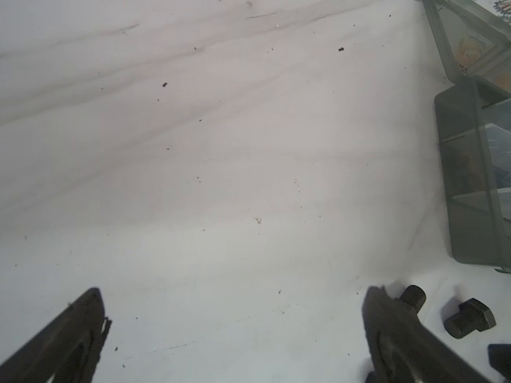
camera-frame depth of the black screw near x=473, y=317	24 cm
